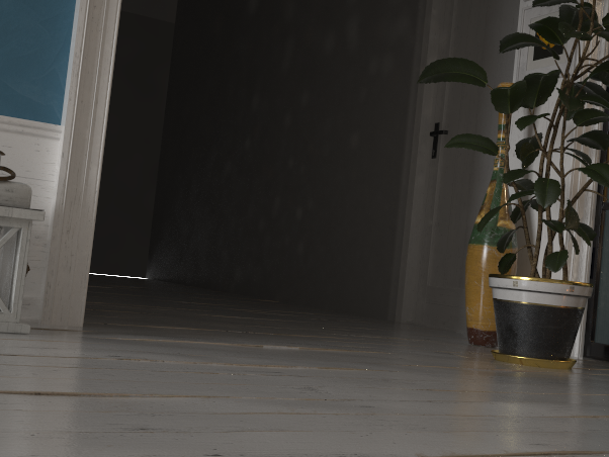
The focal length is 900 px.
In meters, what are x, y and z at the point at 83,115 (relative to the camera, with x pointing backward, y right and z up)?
(-2.73, -0.67, 0.34)

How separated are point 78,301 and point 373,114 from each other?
10.5 feet

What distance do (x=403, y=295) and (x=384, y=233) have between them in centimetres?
41

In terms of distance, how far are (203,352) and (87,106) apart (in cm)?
89

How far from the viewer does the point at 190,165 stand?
27.3 feet

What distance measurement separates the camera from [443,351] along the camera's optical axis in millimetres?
3214

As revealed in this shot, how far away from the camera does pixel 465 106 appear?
498 centimetres

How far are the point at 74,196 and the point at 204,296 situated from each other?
10.7 ft

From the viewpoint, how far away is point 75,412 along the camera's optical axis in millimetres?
1316

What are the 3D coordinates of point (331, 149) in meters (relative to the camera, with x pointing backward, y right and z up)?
(-6.01, 0.18, 0.53)

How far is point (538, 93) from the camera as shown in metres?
3.12

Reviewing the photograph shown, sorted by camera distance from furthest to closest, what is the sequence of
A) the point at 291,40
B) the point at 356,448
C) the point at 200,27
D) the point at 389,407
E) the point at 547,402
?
the point at 200,27
the point at 291,40
the point at 547,402
the point at 389,407
the point at 356,448

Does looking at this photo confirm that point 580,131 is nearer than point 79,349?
No

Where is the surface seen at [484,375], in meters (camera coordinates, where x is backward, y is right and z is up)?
(-2.48, 0.50, -0.41)

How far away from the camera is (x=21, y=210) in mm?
2337

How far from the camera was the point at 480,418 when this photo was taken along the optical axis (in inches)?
65.3

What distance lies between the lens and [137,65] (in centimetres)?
903

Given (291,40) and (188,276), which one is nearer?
(291,40)

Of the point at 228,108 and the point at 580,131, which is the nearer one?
the point at 580,131

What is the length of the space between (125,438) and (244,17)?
677cm

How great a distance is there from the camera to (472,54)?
16.3 ft

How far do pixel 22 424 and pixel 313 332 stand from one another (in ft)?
7.83

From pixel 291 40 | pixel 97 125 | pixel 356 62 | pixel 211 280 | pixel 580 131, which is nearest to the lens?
pixel 97 125
